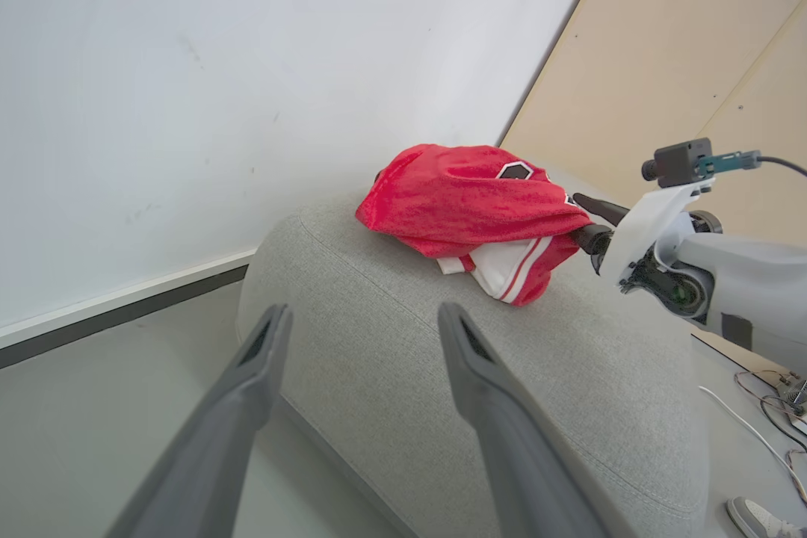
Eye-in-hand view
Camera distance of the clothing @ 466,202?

34.6 cm

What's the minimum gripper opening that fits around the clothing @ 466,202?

13.9 cm

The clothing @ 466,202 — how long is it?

20.8 cm

